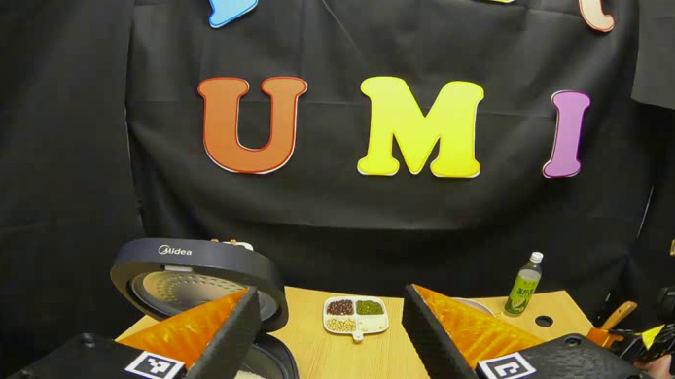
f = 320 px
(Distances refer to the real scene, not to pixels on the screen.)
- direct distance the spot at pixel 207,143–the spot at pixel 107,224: 42.3 centimeters.
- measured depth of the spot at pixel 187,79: 75.7 centimeters.
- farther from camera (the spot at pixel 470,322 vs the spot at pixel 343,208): The spot at pixel 343,208.
